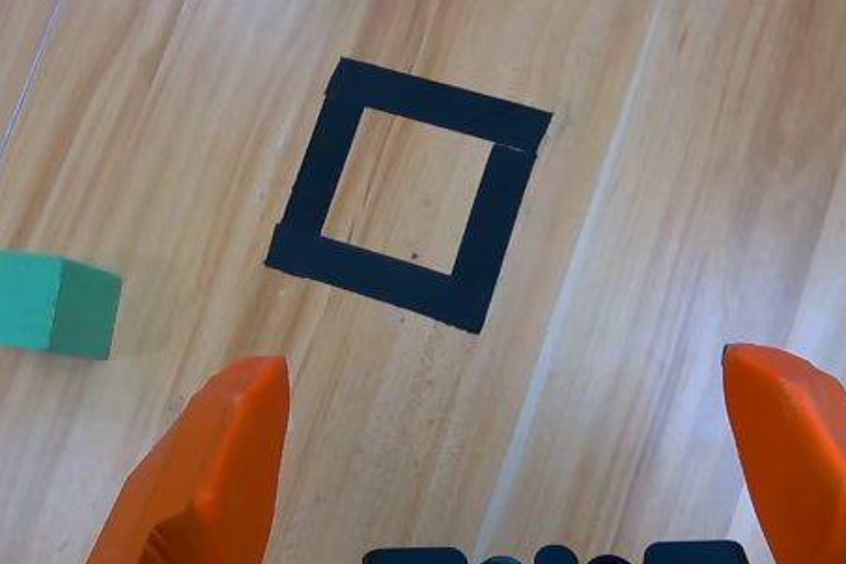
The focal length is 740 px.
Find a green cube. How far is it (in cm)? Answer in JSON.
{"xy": [38, 301], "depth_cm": 30.0}
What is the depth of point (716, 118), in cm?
30.7
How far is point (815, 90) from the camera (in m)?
0.30
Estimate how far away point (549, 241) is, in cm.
31.1
